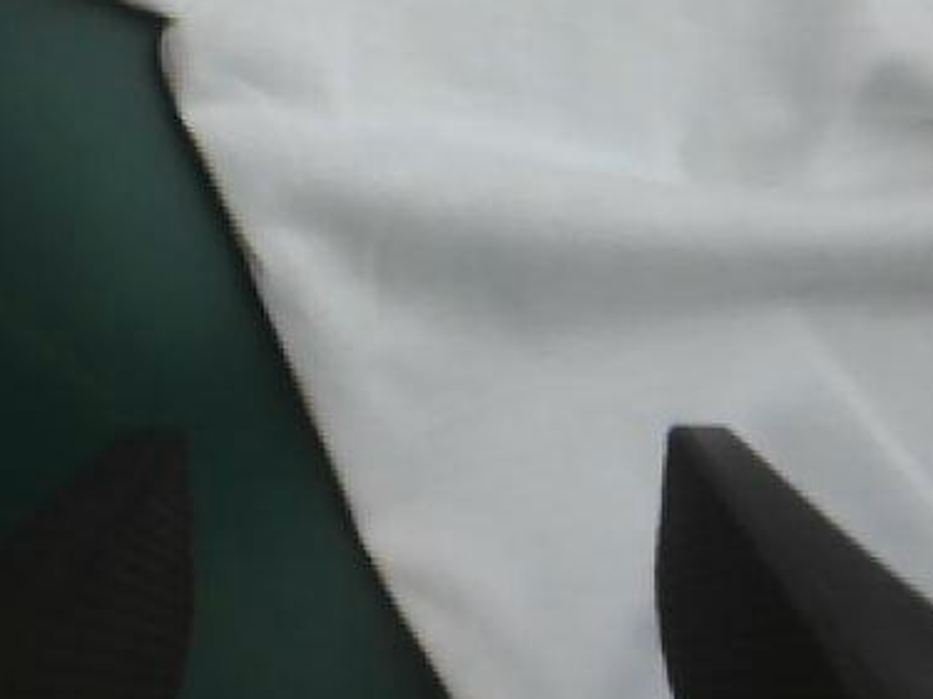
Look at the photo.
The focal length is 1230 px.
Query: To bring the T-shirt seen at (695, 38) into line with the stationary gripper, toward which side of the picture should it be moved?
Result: Left.
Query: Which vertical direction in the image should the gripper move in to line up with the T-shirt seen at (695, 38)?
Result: Up.
